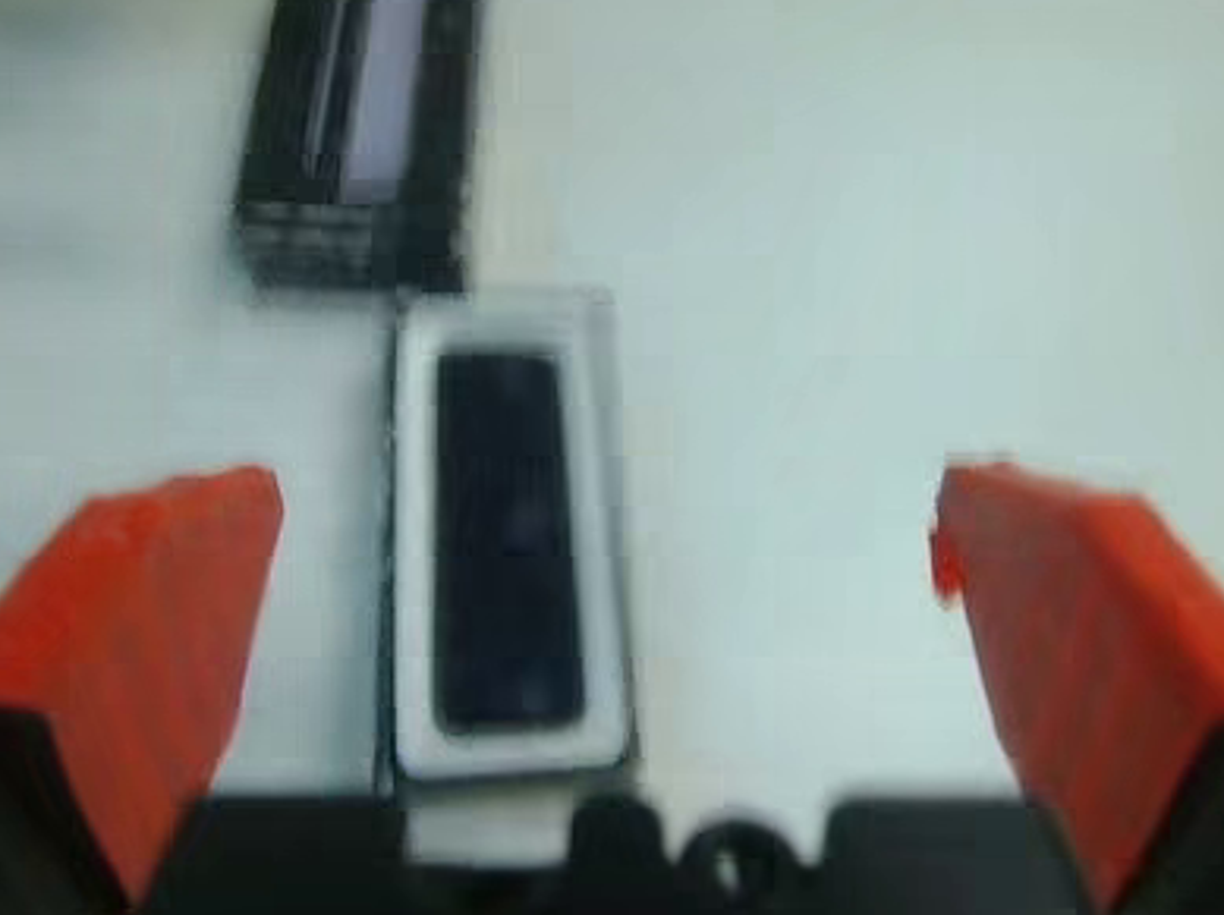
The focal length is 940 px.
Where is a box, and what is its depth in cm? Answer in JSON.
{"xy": [410, 576], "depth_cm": 17.9}
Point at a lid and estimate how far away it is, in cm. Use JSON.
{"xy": [369, 95], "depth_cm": 22.1}
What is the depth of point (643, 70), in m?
0.260
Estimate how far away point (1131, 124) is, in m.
0.261
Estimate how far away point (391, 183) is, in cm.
21.1
